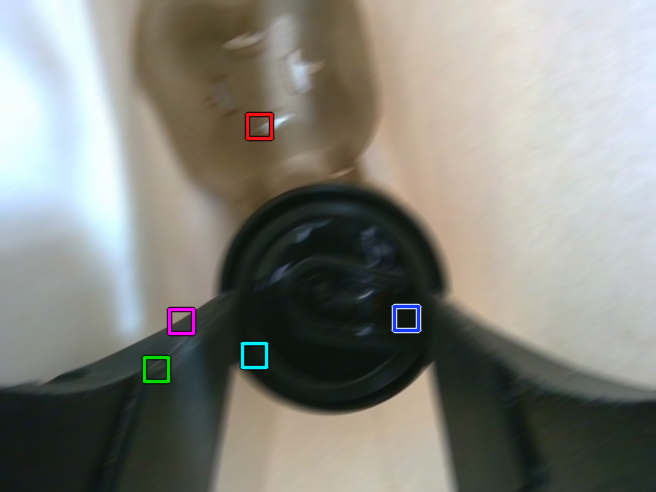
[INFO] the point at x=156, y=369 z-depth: 3.1in
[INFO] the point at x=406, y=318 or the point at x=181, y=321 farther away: the point at x=406, y=318
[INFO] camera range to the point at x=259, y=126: 6.7in
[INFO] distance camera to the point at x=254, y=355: 5.7in
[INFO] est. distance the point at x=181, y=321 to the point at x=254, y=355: 1.6in
